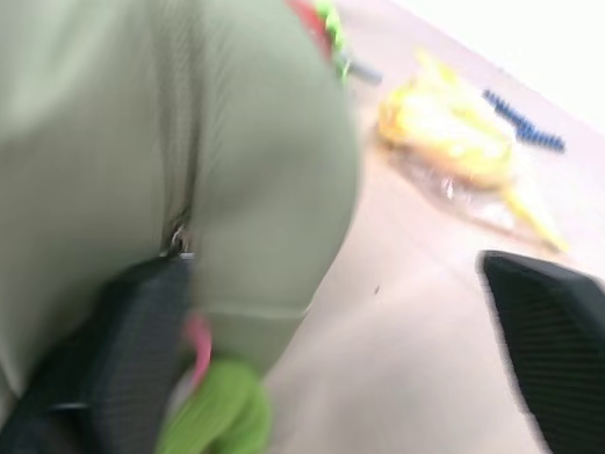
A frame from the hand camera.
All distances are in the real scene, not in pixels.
If I drew a straight line from the spot at (578,359) to the spot at (338,436), how long would it be?
Around 13.7 cm, point to point.

camera to the spot at (578,359) distance pls
Maybe 7.1 cm.

Compare the depth of the spot at (5,331) and the spot at (187,173); which is closer to the camera?
The spot at (5,331) is nearer.

distance camera the spot at (571,310)
About 7.3 cm.

how far is it the spot at (187,173) to the spot at (571,310)
Approximately 7.1 cm.

Find the distance between the spot at (338,436) and the camera.
Roughly 18.8 cm from the viewpoint.

How far do you reckon the spot at (5,331) is from the spot at (181,70)?
roughly 5.1 cm

How far back from the lens is the spot at (267,41)?
About 8.8 cm.

